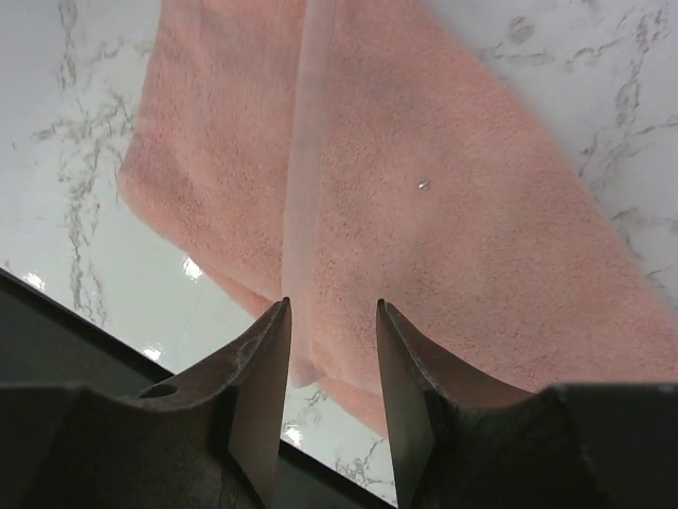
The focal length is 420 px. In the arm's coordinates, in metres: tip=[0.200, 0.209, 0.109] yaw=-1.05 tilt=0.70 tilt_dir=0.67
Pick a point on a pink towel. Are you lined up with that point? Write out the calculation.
Pink towel: pixel (431, 200)
Spot straight below the gripper: (346, 279)
Error right in the picture ≈ 0.039 m
Error up in the picture ≈ 0.038 m
Picture right, in the arm's axes = (cos(yaw), sin(yaw)) = (cos(-1.05), sin(-1.05)) = (0.498, -0.867)
Picture up, in the arm's axes = (-sin(yaw), cos(yaw)) = (0.867, 0.498)
Move = error right * picture right + error up * picture up = 0.039 * (0.498, -0.867) + 0.038 * (0.867, 0.498) = (0.052, -0.015) m
Goal = tip + move = (0.200, 0.209) + (0.052, -0.015) = (0.252, 0.194) m
Length of the move = sqrt(0.052^2 + (-0.015)^2) = 0.054 m
Lined up (within 0.02 m)? 0.054 >= 0.02, so no
